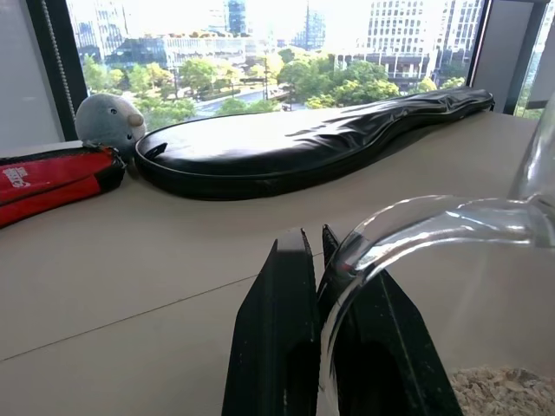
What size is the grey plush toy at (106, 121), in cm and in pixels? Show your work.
Actual size ≈ 6.6 cm
Endpoints: (78, 108), (141, 137)
Size in the image = √((141 - 78)² + (137 - 108)²) = 69 px
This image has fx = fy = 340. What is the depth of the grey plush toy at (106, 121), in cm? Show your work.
Distance = focal length × actual size / size in the image = 340 × 6.6 / 69 = 32.5 cm
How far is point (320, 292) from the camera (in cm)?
7.5
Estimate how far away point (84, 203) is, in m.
0.277
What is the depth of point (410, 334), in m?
0.061
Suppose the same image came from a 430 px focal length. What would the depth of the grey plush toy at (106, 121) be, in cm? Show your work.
Distance = focal length × actual size / size in the image = 430 × 6.6 / 69 = 41.1 cm
